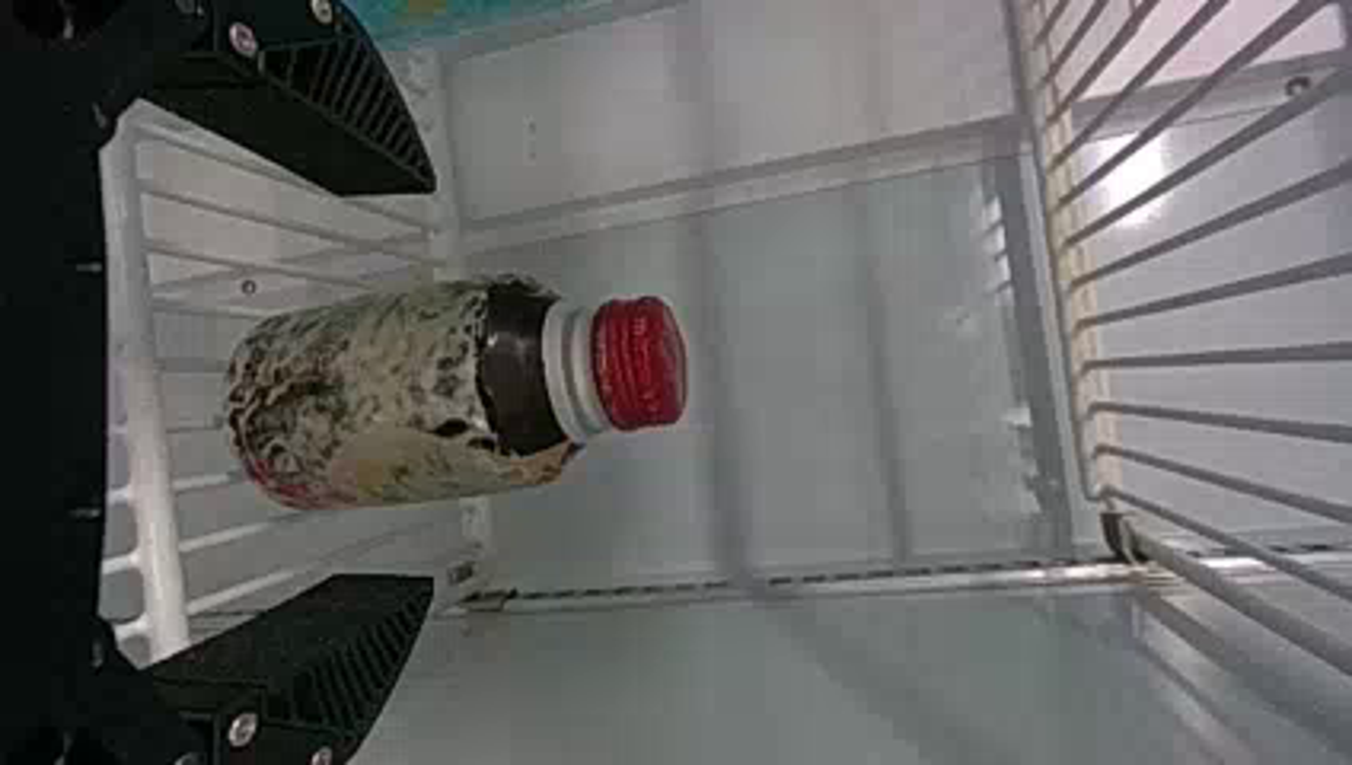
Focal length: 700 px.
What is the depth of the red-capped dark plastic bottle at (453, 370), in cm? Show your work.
Real size: about 5.9 cm
Edge pixels: (443, 286), (469, 495)
Size in pixels = sqrt((469 - 443)^2 + (495 - 286)^2) = 211 px
Depth = focal length * real size / size in pixels = 700 * 5.9 / 211 = 19.6 cm
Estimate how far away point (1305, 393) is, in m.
0.278
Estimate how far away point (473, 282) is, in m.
0.197
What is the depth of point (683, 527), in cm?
34.5
